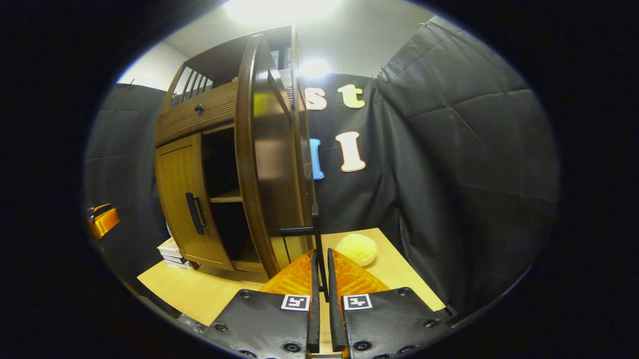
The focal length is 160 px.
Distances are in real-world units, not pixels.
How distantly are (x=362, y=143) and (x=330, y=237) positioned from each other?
2.582ft

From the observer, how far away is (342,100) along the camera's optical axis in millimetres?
1139

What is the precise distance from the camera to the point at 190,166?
0.351 m

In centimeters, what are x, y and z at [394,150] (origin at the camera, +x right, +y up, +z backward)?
(50.1, 25.2, -98.7)

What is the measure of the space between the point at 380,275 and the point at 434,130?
2.447 ft

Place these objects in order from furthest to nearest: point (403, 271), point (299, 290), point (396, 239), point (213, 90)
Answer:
point (396, 239) → point (403, 271) → point (213, 90) → point (299, 290)

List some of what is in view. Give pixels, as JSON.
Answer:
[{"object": "table", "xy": [199, 291]}]

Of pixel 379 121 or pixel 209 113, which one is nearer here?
pixel 209 113

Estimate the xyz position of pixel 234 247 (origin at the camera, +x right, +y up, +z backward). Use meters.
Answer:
(-0.324, -0.277, -0.502)

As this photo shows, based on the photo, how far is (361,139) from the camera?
1.150 m

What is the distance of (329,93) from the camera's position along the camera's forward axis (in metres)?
1.123

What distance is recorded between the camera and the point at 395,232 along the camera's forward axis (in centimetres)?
102.5

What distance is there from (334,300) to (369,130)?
1.274 m

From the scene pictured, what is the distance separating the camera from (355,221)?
1176 mm

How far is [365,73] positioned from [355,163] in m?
1.054

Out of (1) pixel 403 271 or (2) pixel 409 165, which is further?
(2) pixel 409 165

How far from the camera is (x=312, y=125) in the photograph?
1110 mm

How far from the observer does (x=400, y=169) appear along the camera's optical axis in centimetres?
93.9
